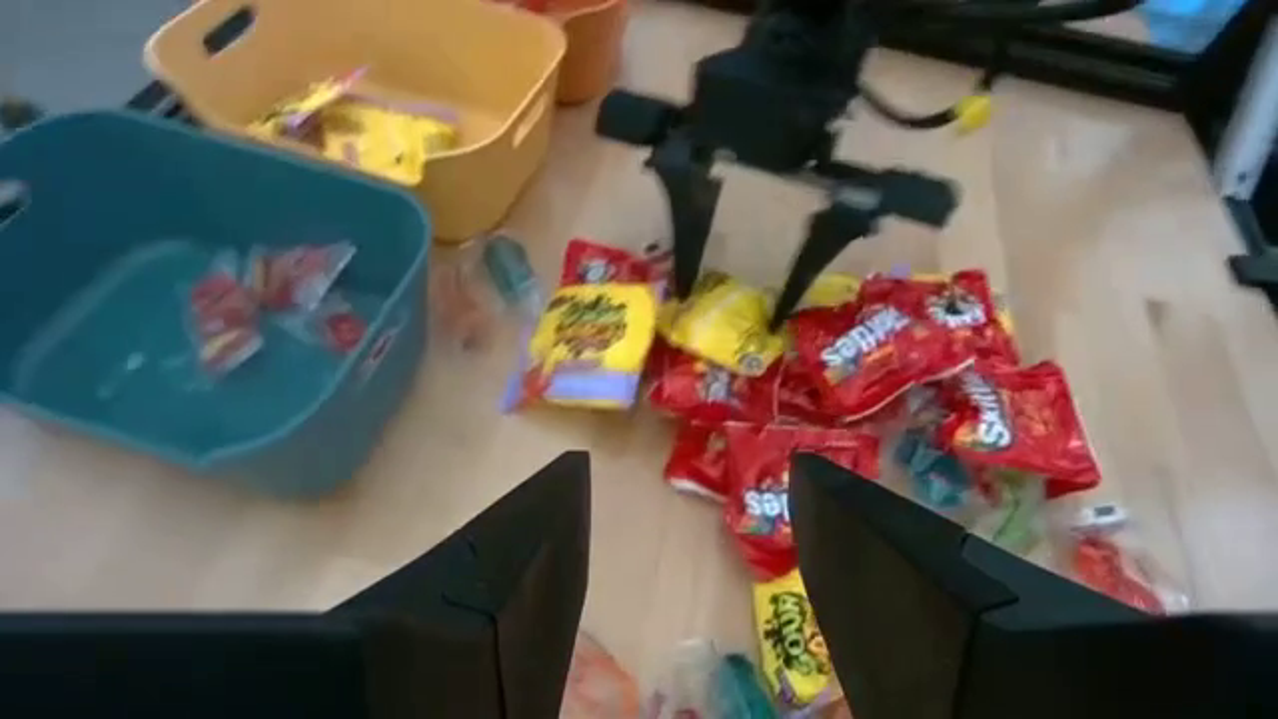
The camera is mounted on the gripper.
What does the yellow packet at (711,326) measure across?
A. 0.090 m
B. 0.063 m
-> B.
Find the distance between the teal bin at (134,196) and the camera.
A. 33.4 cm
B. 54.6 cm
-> A.
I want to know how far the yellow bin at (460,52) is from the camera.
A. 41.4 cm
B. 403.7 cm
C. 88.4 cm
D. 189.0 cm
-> A.
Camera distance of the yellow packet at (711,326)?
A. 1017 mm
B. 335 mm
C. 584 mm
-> B.
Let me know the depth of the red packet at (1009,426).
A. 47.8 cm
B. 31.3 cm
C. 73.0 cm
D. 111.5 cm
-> B.
